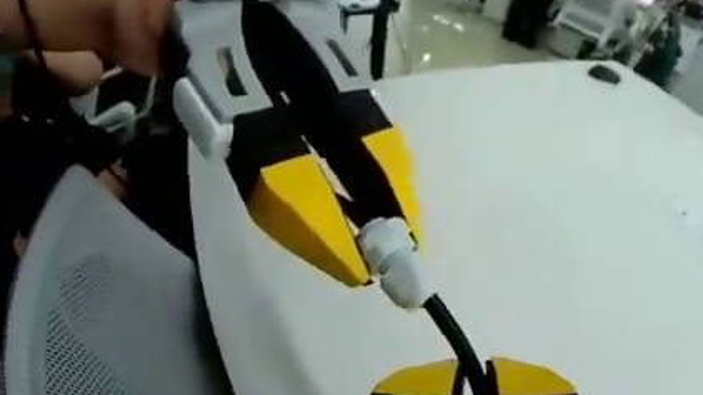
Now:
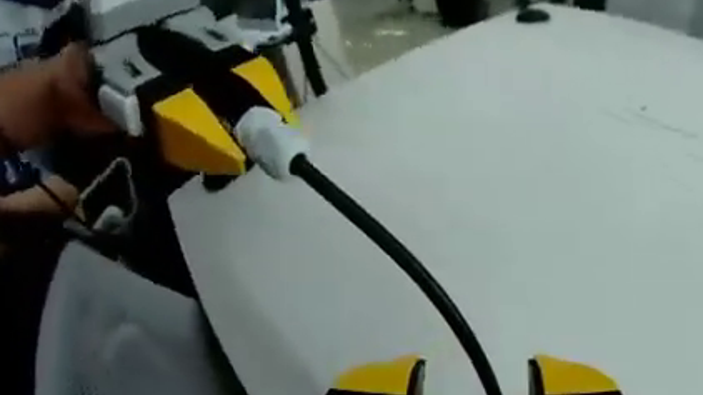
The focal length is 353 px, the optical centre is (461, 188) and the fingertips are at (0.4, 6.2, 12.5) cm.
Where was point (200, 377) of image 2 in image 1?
[182, 354]
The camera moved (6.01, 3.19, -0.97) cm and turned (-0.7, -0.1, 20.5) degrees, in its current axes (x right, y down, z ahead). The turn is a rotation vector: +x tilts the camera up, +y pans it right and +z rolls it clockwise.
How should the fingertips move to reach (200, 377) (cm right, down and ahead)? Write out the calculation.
In image 1: (182, 354)
Lens distortion: too large to triangulate
Estimated depth ≈ 21.3 cm
Right of the camera ≈ -22.9 cm
Down from the camera ≈ 16.6 cm
Offset = (right, down, depth) - fingertips = (-22.9, 16.6, 21.3) - (0.4, 6.2, 12.5) = (-23.3, 10.4, 8.8) cm
If I closed now, would that point be between the fingertips? no
